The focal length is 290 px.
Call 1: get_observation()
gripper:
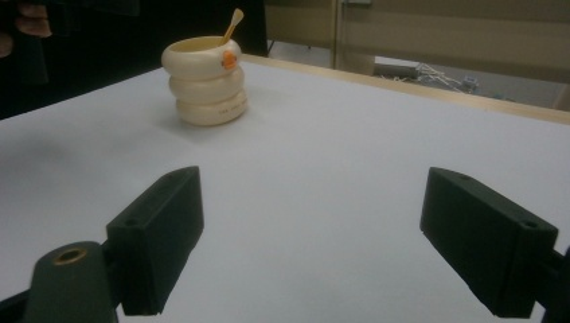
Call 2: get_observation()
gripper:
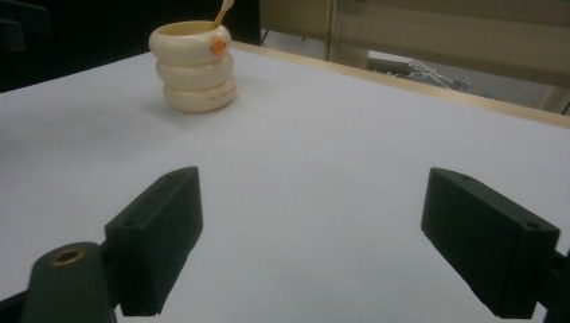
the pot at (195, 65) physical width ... 3.9 inches
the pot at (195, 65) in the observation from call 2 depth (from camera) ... 14.0 inches
